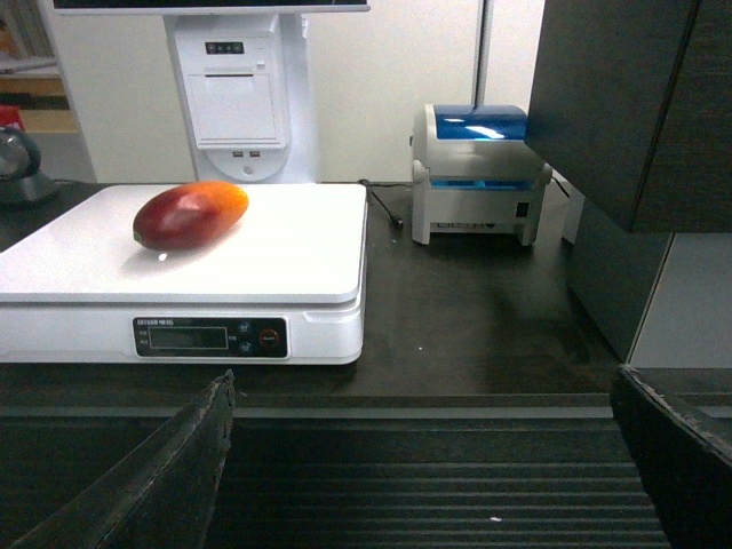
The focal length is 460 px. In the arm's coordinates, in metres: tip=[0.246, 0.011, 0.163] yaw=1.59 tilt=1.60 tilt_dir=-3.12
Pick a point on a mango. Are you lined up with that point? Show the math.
Mango: pixel (190, 214)
Where the gripper would land, going straight down: below the picture
Offset right in the picture ≈ -0.181 m
Offset up in the picture ≈ 0.319 m
Picture right, in the arm's axes = (cos(yaw), sin(yaw)) = (cos(1.59), sin(1.59)) = (-0.019, 1.000)
Picture up, in the arm's axes = (-sin(yaw), cos(yaw)) = (-1.000, -0.019)
Move = offset right × picture right + offset up × picture up = -0.181 × (-0.019, 1.000) + 0.319 × (-1.000, -0.019) = (-0.316, -0.187) m
New position = tip + move = (0.246, 0.011) + (-0.316, -0.187) = (-0.070, -0.176) m
Length of the move = √((-0.316)² + (-0.187)²) = 0.367 m
Lined up (within 0.02 m)? 0.367 ≥ 0.02, so no
